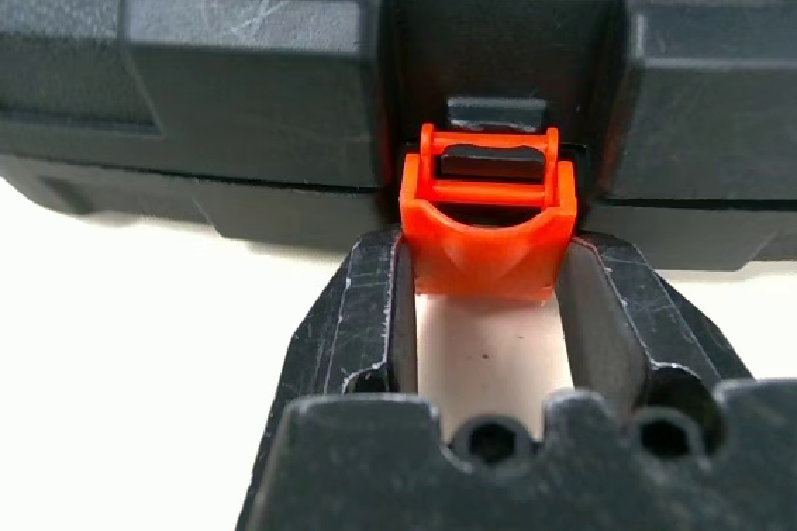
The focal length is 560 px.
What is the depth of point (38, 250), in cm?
13.1
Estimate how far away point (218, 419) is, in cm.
10.9
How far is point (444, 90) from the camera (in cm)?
9.1
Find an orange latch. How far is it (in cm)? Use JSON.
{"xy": [461, 259], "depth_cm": 9.7}
